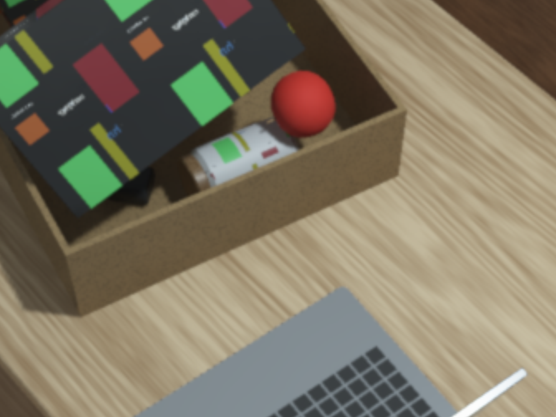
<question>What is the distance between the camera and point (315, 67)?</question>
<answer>1.60 metres.</answer>
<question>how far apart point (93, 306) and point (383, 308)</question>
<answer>0.31 metres.</answer>
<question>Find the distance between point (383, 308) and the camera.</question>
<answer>1.41 metres.</answer>
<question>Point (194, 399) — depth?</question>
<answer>1.33 metres.</answer>
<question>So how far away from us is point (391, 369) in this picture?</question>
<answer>1.35 metres.</answer>
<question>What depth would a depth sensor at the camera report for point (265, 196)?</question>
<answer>1.40 metres.</answer>
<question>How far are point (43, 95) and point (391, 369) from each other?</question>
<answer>0.45 metres.</answer>
